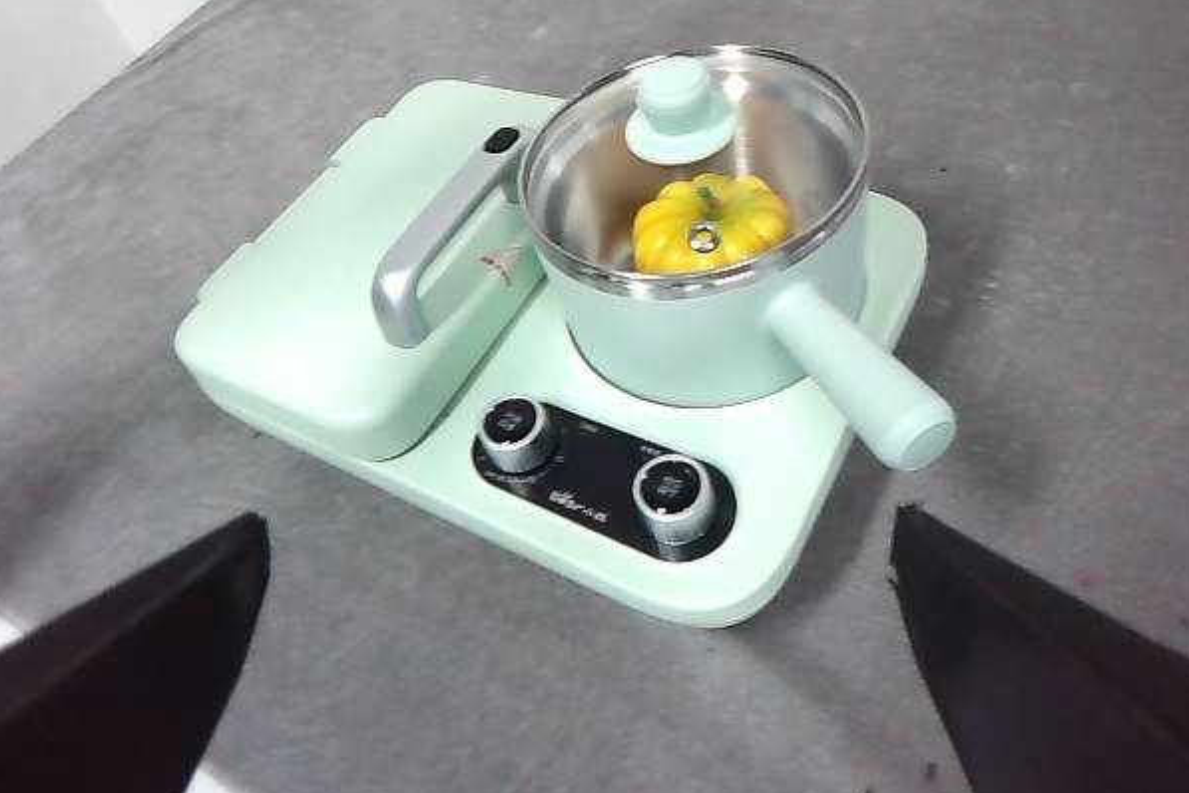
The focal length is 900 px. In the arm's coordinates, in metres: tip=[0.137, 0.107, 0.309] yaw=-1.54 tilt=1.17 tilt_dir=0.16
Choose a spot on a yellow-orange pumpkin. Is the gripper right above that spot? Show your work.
Yellow-orange pumpkin: at (713, 226)
Where the gripper would land: below the picture
Gap right in the picture ≈ 0.017 m
Gap up in the picture ≈ 0.219 m
Picture right, in the arm's axes = (cos(yaw), sin(yaw)) = (cos(-1.54), sin(-1.54)) = (0.031, -1.000)
Picture up, in the arm's axes = (-sin(yaw), cos(yaw)) = (1.000, 0.031)
Move = gap right × picture right + gap up × picture up = 0.017 × (0.031, -1.000) + 0.219 × (1.000, 0.031) = (0.220, -0.010) m
Goal = tip + move = (0.137, 0.107) + (0.220, -0.010) = (0.357, 0.097) m
Length of the move = √(0.220² + (-0.010)²) = 0.220 m
Lined up (within 0.02 m)? 0.220 ≥ 0.02, so no
